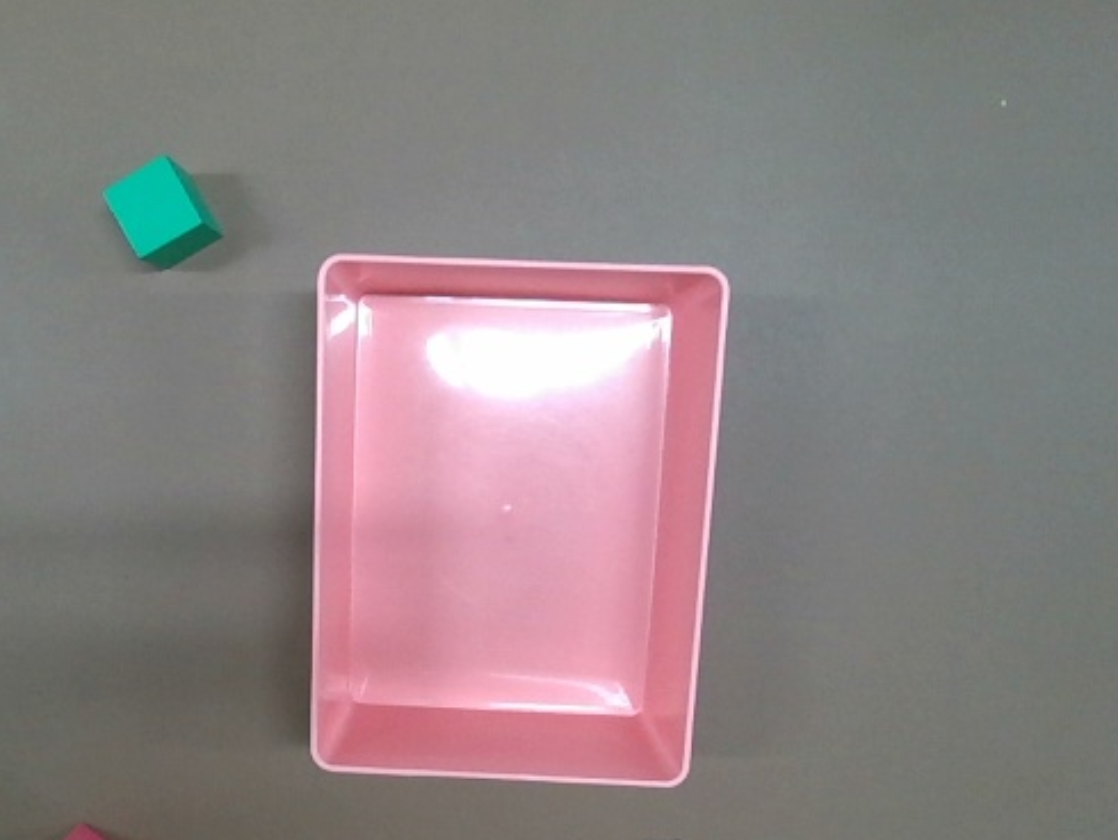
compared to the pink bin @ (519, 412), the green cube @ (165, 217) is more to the left in this shot.
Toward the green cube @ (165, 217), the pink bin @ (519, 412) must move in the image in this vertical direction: up.
